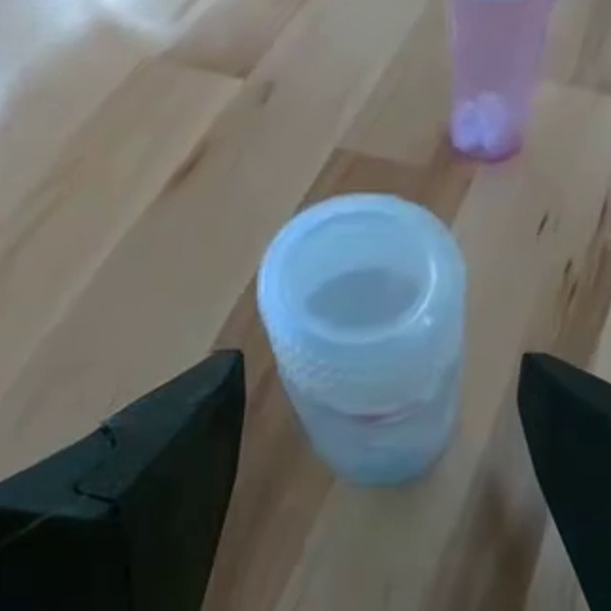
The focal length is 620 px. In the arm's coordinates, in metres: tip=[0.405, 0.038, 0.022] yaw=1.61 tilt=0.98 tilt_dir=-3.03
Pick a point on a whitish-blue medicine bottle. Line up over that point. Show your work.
Whitish-blue medicine bottle: at (364, 339)
Where the gripper would land: (395, 382)
Offset right in the picture ≈ -0.003 m
Offset up in the picture ≈ -0.006 m, after correcting for the viewing angle (in raw pixels, the point is above the landing spot)
Picture right, in the arm's axes = (cos(yaw), sin(yaw)) = (cos(1.61), sin(1.61)) = (-0.039, 0.999)
Picture up, in the arm's axes = (-sin(yaw), cos(yaw)) = (-0.999, -0.039)
Move = offset right * picture right + offset up * picture up = -0.003 * (-0.039, 0.999) + (-0.006) * (-0.999, -0.039) = (0.006, -0.003) m
New position = tip + move = (0.405, 0.038) + (0.006, -0.003) = (0.411, 0.035) m
Distance to move = sqrt(0.006^2 + (-0.003)^2) = 0.007 m
Lined up to begin with (within 0.02 m)? 0.007 < 0.02, so yes
